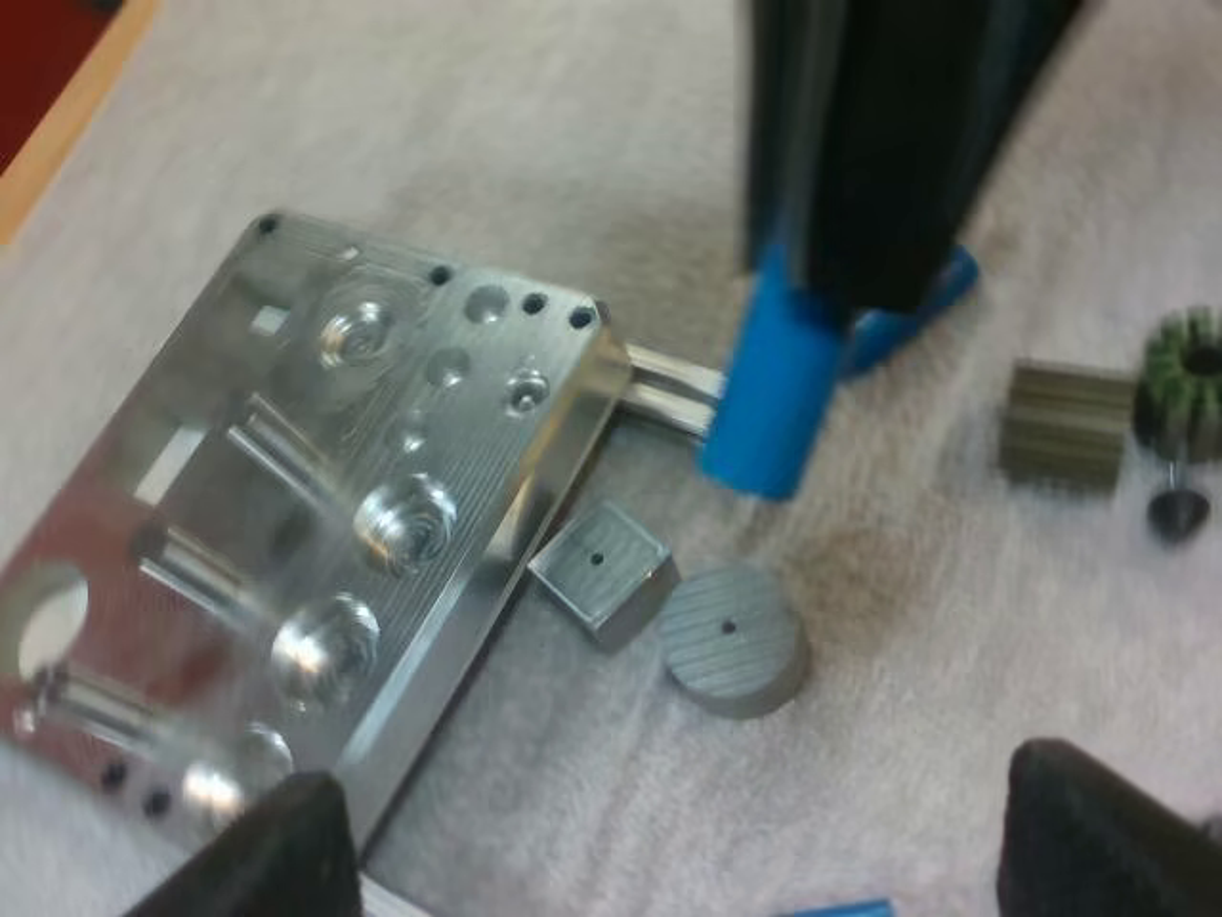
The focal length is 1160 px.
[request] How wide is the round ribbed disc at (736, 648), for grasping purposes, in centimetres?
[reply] 4.6 centimetres
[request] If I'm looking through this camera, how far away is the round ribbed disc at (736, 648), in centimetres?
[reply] 39.8 centimetres
